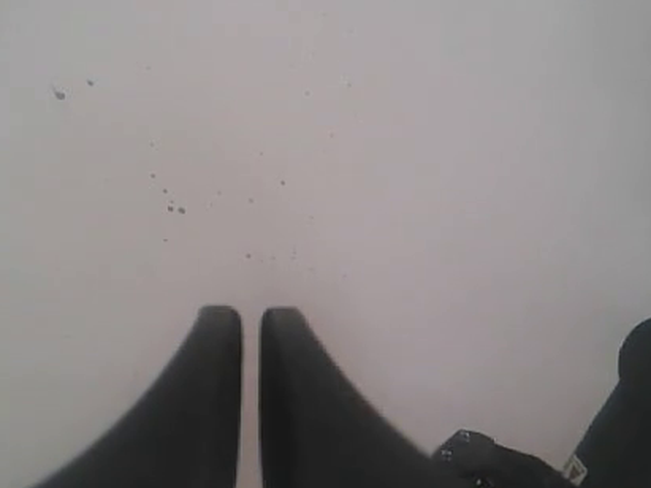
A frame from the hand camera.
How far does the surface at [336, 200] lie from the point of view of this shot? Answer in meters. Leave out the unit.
0.624
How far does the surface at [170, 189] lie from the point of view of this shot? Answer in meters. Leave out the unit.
0.580
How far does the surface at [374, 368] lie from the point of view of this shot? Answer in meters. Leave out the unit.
0.655
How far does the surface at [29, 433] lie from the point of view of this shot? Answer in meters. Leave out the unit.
0.574
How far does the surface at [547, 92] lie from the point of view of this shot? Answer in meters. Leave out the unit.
0.663
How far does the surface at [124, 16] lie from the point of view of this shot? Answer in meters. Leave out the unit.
0.542
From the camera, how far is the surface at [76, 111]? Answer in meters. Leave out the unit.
0.544
